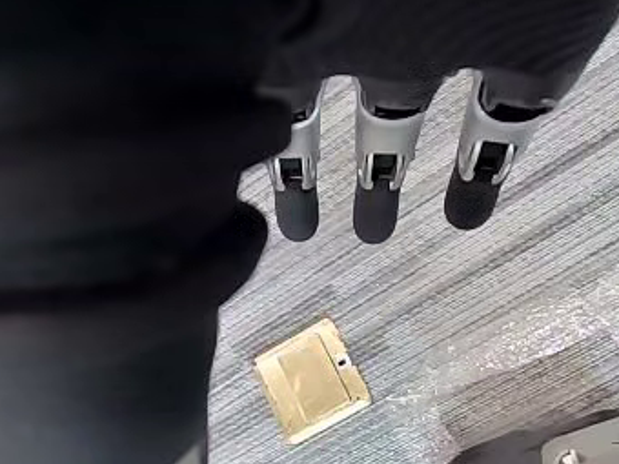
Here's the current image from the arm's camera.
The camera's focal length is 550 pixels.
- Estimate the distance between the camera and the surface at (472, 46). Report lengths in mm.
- 78 millimeters
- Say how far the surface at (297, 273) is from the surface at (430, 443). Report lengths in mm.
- 246 millimeters
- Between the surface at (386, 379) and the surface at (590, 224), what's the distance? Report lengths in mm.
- 275 millimeters
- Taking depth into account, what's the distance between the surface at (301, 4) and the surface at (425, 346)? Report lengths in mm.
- 569 millimeters
